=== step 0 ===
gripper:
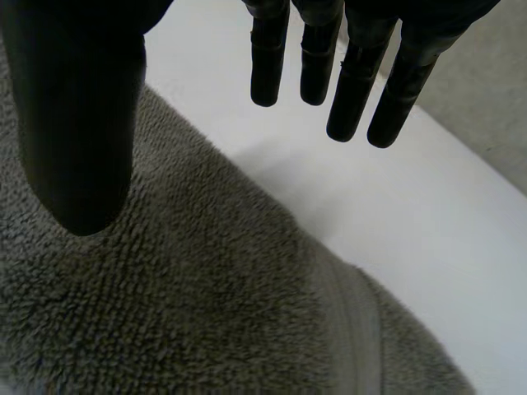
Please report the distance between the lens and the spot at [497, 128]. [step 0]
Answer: 49.9 centimeters.
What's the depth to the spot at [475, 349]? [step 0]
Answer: 27.0 centimeters.
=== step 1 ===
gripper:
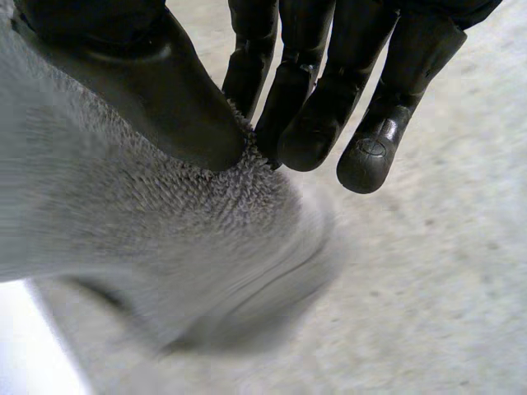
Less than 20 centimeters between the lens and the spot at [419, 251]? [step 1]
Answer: Nope.
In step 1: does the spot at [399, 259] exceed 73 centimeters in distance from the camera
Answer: Nope.
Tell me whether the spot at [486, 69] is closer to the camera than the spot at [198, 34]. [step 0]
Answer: Nope.
